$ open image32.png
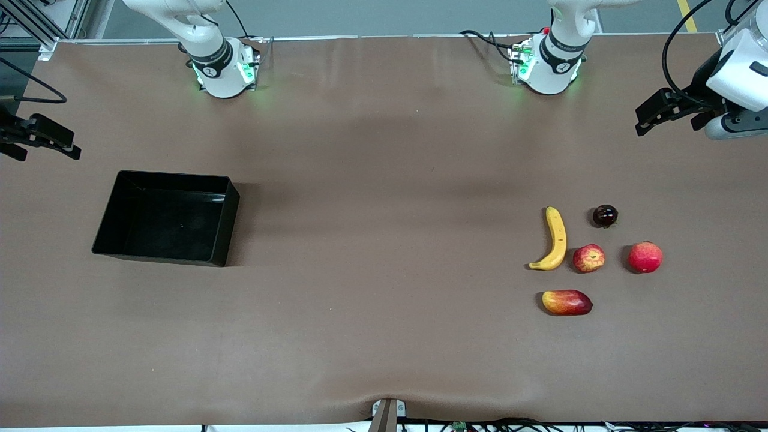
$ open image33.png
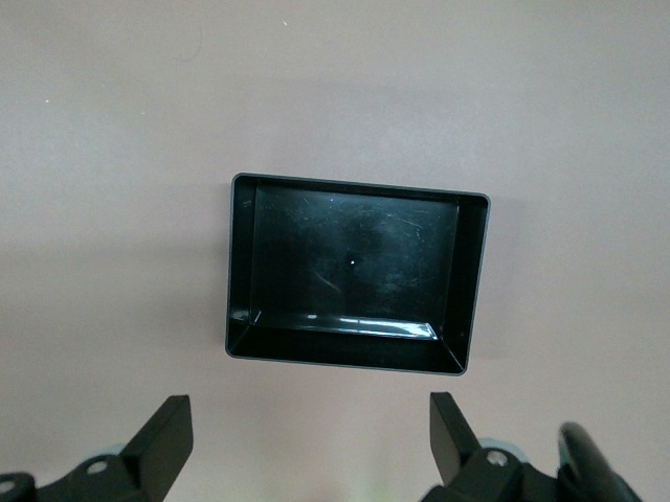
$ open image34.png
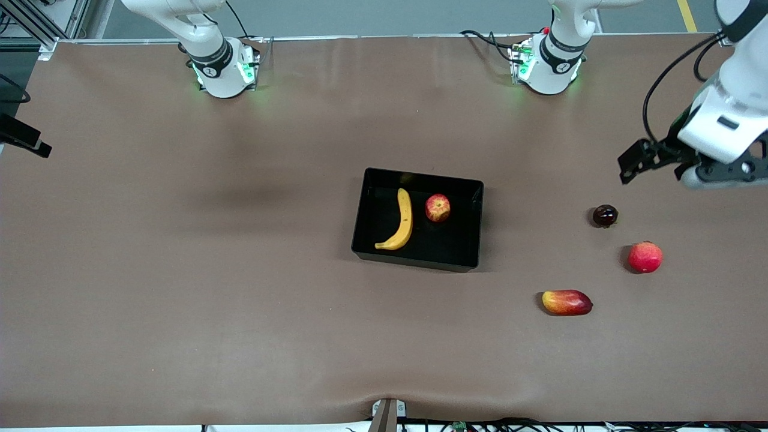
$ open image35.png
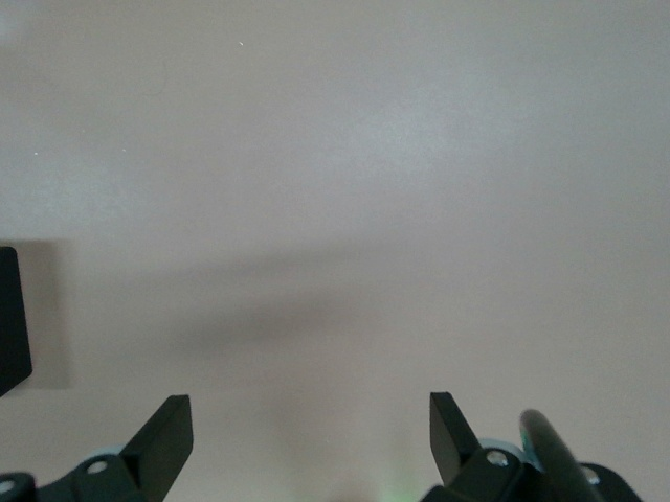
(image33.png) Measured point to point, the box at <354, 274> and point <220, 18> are 41 centimetres apart.
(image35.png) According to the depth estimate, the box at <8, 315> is 62 centimetres from the camera.
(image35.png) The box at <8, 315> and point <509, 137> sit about 80 centimetres from each other.
